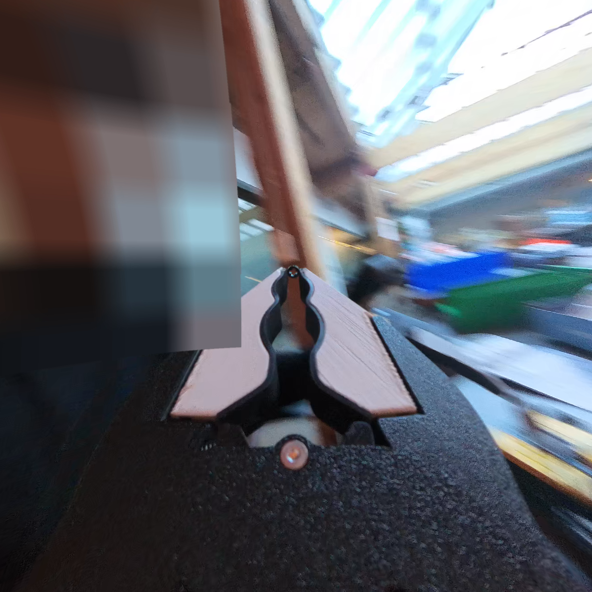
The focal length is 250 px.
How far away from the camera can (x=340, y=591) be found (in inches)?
1.43

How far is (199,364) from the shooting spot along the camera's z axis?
0.252 ft

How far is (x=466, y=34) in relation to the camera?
3.979m

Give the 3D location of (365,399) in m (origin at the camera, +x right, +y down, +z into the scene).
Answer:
(0.019, 0.028, 0.067)

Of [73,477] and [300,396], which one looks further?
[300,396]

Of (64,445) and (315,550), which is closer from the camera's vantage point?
(315,550)

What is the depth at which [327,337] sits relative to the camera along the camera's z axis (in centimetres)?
8.8

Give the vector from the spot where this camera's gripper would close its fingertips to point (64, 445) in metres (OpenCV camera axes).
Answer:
(-0.190, 0.138, 0.052)

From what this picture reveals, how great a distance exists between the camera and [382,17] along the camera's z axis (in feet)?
12.774

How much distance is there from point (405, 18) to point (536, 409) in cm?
587.8

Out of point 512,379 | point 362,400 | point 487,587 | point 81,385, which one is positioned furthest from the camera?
point 512,379

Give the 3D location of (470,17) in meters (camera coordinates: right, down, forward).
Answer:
(2.723, -4.330, 3.865)

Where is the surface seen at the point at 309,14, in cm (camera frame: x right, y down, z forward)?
(13.2, -277.0, 244.8)

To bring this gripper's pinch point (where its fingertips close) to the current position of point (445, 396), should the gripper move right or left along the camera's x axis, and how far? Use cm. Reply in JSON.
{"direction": "right", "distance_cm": 4.1}

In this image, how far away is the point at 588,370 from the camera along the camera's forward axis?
360 millimetres

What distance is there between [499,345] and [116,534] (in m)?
0.605

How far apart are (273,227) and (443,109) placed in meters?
5.402

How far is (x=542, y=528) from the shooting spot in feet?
0.633

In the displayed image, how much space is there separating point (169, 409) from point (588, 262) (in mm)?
1229

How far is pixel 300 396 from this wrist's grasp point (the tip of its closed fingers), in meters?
0.288

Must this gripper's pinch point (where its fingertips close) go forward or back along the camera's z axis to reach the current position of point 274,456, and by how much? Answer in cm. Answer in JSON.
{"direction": "back", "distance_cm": 10.2}

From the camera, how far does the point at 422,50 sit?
4.150 m

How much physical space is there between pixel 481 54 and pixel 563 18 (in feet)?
3.146

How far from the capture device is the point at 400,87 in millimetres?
4477

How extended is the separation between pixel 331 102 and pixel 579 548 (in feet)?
14.361

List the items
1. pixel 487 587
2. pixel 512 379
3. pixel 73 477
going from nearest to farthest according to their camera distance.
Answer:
pixel 487 587, pixel 73 477, pixel 512 379

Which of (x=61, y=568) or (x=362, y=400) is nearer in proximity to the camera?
(x=61, y=568)
